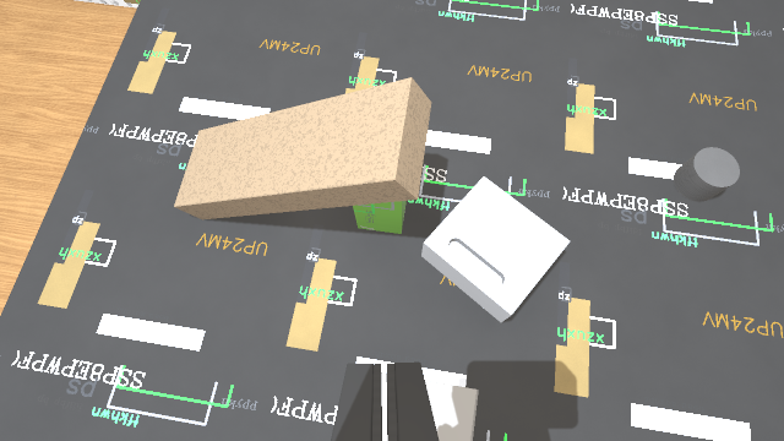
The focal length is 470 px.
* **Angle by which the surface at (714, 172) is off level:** 0°
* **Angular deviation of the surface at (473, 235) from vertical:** 90°
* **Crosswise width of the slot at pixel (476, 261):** 1.0 centimeters
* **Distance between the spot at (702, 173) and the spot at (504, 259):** 17.1 centimeters
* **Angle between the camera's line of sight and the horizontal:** 70°
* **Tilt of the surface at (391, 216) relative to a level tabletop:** 90°
